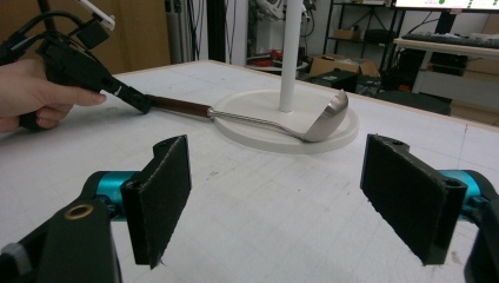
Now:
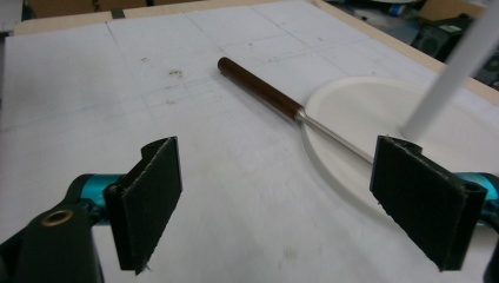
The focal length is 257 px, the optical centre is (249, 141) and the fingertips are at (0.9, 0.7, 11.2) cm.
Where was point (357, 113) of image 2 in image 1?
[251, 106]
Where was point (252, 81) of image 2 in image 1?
[171, 102]
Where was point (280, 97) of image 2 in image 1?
[193, 105]
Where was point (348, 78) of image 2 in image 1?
[243, 92]
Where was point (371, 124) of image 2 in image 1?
[261, 109]
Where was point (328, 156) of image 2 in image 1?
[234, 127]
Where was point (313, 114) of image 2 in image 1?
[220, 111]
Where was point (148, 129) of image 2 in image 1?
[102, 141]
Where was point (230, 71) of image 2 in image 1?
[155, 99]
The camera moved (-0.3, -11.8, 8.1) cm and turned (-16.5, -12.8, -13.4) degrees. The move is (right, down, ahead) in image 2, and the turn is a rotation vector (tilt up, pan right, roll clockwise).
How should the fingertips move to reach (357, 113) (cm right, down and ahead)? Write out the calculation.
Same point in image 1: (251, 106)
Lens distortion: small
With the camera's turn undone = (251, 106) rotated by (16.5, 12.8, 13.4) degrees = (331, 32)
Parallax in y = 32 - 113 = -81 px
Pixels from centre = 32 - 141 = -109 px
Depth = (focal length · move down - pixels from centre · move ahead) / parallax = (257 · (-11.8) - (-109) · 8.1) / (-81) = (-3032.6 - (-882.9)) / (-81) = -2149.7 / (-81) = 26.5 cm
Right of the camera = (x - centre x) · depth / focal length = (357 - 249) · 26.5 / 257 = 11.1 cm
Down from the camera = (y - centre y) · depth / focal length = (113 - 141) · 26.5 / 257 = -2.9 cm
Offset = (right, down, depth) - fingertips = (11.1, -2.9, 26.5) - (0.9, 0.7, 11.2) = (10.2, -3.6, 15.3) cm
Between the fingers? no
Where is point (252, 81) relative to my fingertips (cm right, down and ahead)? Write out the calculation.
Same point in image 1: (171, 102)
Lens distortion: small
With the camera's turn undone = (171, 102) rotated by (16.5, 12.8, 13.4) degrees = (247, 12)
Parallax in y = 12 - 81 = -69 px
Pixels from centre = 12 - 141 = -129 px
Depth = (focal length · move down - pixels from centre · move ahead) / parallax = (257 · (-11.8) - (-129) · 8.1) / (-69) = (-3032.6 - (-1044.9)) / (-69) = -1987.7 / (-69) = 28.8 cm
Right of the camera = (x - centre x) · depth / focal length = (252 - 249) · 28.8 / 257 = 0.3 cm
Down from the camera = (y - centre y) · depth / focal length = (81 - 141) · 28.8 / 257 = -6.7 cm
Offset = (right, down, depth) - fingertips = (0.3, -6.7, 28.8) - (0.9, 0.7, 11.2) = (-0.6, -7.4, 17.6) cm
Between the fingers? no
